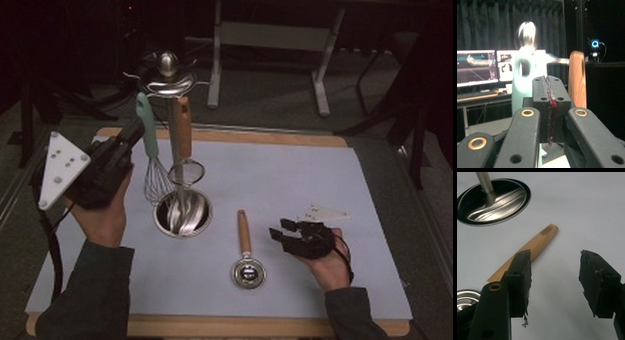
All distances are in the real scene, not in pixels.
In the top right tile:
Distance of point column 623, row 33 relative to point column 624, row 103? 0.58 metres.
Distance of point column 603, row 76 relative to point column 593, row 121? 1.46 metres.
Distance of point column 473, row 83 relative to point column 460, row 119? 0.72 metres.
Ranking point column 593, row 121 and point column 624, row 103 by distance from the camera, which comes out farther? Point column 624, row 103.
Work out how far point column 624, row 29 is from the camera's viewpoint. 1.26 metres.
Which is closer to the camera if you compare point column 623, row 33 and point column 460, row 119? Point column 623, row 33.
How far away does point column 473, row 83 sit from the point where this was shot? 1.53 metres.
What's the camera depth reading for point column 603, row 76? 1.43 metres.
